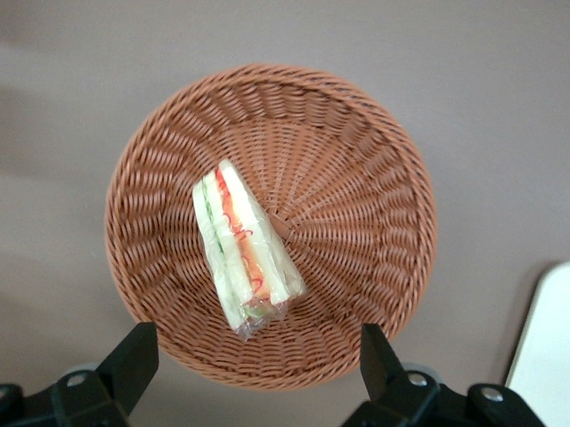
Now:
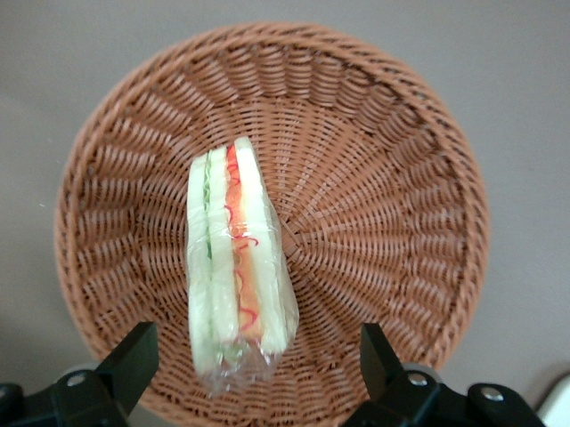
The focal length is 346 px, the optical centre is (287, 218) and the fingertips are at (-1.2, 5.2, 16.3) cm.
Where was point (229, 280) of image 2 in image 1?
[237, 262]
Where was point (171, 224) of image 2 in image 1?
[191, 240]
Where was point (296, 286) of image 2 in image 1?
[299, 260]
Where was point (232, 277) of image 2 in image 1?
[239, 260]
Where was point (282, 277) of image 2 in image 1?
[280, 254]
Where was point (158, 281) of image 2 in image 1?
[194, 286]
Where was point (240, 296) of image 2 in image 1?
[249, 271]
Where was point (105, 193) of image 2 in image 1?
[137, 230]
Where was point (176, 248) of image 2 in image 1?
[200, 257]
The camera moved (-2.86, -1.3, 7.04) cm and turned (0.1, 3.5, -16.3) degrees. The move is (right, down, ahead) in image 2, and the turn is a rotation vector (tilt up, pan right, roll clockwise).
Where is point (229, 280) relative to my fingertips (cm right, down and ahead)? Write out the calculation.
In image 1: (237, 262)
Lens distortion: small
Corrected for the turn = (237, 262) rotated by (-0.1, -3.5, 16.3) degrees = (205, 244)
Disparity in y = 244 - 280 = -36 px
Pixels from centre = 244 - 218 = 26 px
Depth = (focal length · move down - pixels from centre · move ahead) / disparity = (346 · (-1.3) - 26 · 7.04) / (-36) = (-449.8 - 183.04) / (-36) = -632.84 / (-36) = 17.6 cm
Right of the camera = (x - centre x) · depth / focal length = (229 - 287) · 17.6 / 346 = -3.0 cm
Down from the camera = (y - centre y) · depth / focal length = (280 - 218) · 17.6 / 346 = 3.2 cm
From the fingertips = (right, down, depth) - fingertips = (-3.0, 3.2, 17.6) - (-1.2, 5.2, 16.3) = (-1.8, -2.0, 1.3) cm
Between the fingers? no
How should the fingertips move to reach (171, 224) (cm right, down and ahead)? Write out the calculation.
In image 1: (191, 240)
Lens distortion: small
Corrected for the turn = (191, 240) rotated by (-0.1, -3.5, 16.3) degrees = (166, 210)
Disparity in y = 210 - 224 = -14 px
Pixels from centre = 210 - 218 = -8 px
Depth = (focal length · move down - pixels from centre · move ahead) / disparity = (346 · (-1.3) - (-8) · 7.04) / (-14) = (-449.8 - (-56.32)) / (-14) = -393.48 / (-14) = 28.1 cm
Right of the camera = (x - centre x) · depth / focal length = (171 - 287) · 28.1 / 346 = -9.4 cm
Down from the camera = (y - centre y) · depth / focal length = (224 - 218) · 28.1 / 346 = 0.5 cm
From the fingertips = (right, down, depth) - fingertips = (-9.4, 0.5, 28.1) - (-1.2, 5.2, 16.3) = (-8.2, -4.7, 11.8) cm
Between the fingers? no
